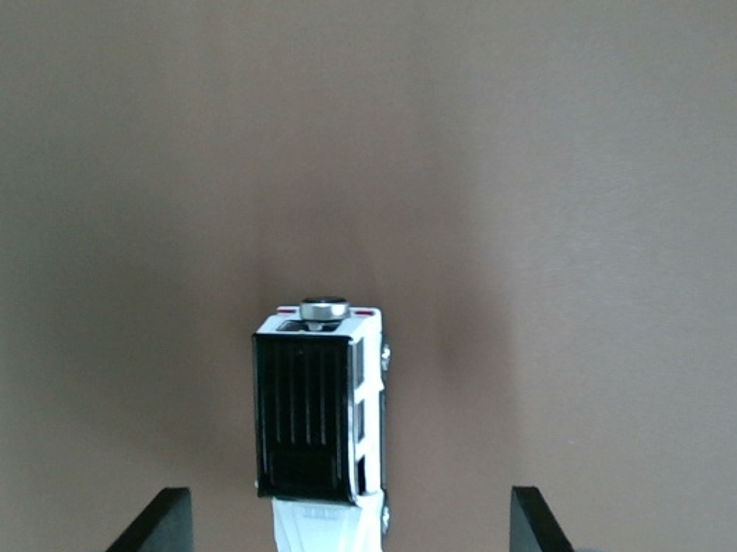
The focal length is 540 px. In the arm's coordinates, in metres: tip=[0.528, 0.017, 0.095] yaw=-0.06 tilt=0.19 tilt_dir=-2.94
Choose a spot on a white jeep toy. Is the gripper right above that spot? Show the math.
White jeep toy: at (319, 436)
Going straight down, the gripper lands at: (402, 392)
Error right in the picture ≈ -0.027 m
Error up in the picture ≈ -0.004 m
Picture right, in the arm's axes = (cos(yaw), sin(yaw)) = (cos(-0.06), sin(-0.06)) = (0.998, -0.060)
Picture up, in the arm's axes = (-sin(yaw), cos(yaw)) = (0.060, 0.998)
Move = error right × picture right + error up × picture up = -0.027 × (0.998, -0.060) + (-0.004) × (0.060, 0.998) = (-0.027, -0.002) m
Target = tip + move = (0.528, 0.017) + (-0.027, -0.002) = (0.501, 0.015) m
Length of the move = √((-0.027)² + (-0.002)²) = 0.027 m
Lined up (within 0.02 m)? 0.027 ≥ 0.02, so no
